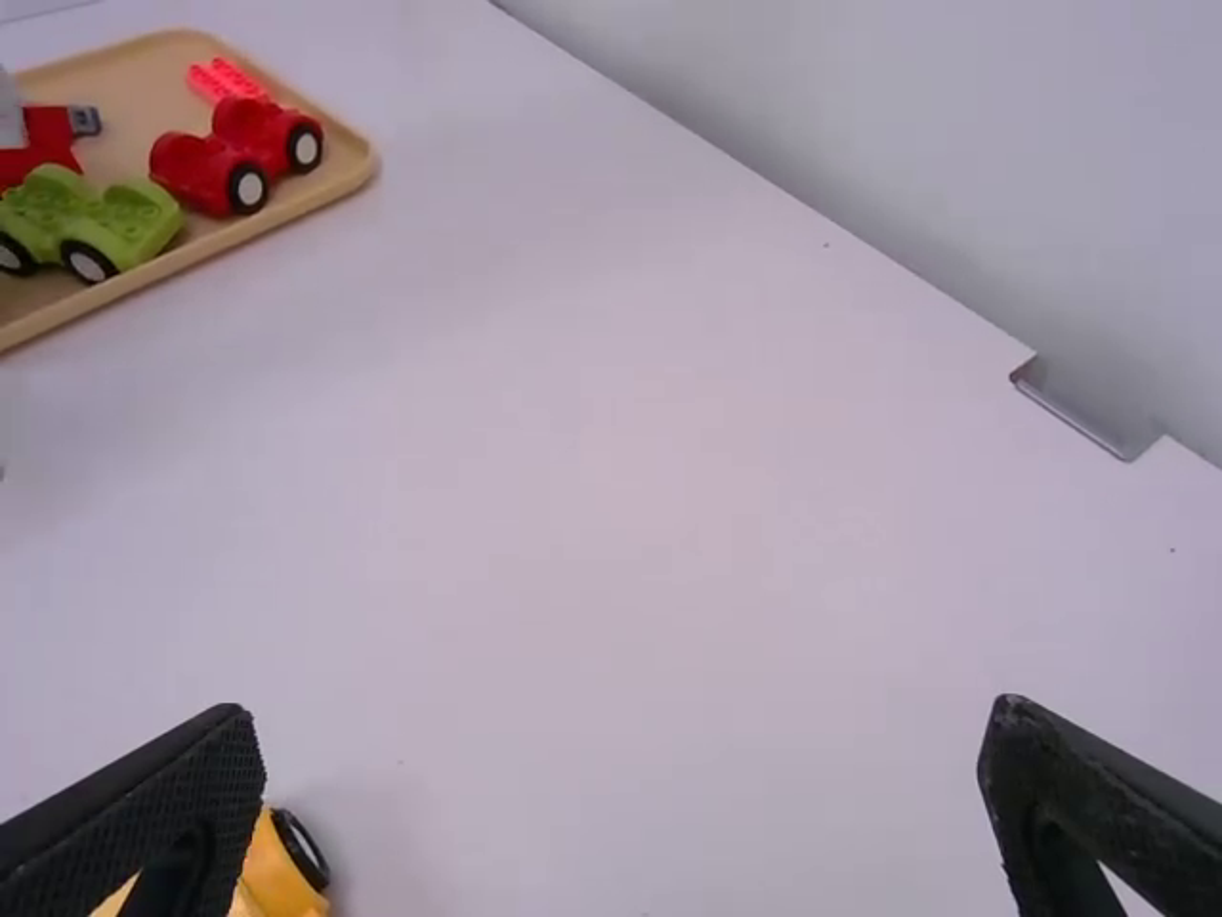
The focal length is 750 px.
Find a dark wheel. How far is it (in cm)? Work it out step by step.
Location: (249, 182)
Opposite edges: (248, 163), (248, 214)
Apparent size = 214 - 163 = 51 px
True size ≈ 2.8 cm
Distance = focal length · true size / apparent size = 750 · 2.8 / 51 = 41.2 cm
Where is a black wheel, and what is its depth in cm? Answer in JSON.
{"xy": [83, 258], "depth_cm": 37.5}
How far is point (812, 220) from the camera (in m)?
0.439
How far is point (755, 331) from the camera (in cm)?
37.9
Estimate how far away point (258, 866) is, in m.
0.198
